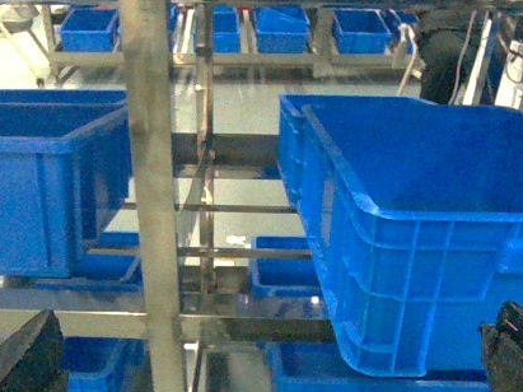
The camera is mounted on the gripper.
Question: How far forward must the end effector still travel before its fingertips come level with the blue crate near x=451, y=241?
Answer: 25.7 cm

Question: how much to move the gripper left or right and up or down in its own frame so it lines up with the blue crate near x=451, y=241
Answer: right by 16.4 cm, down by 15.2 cm

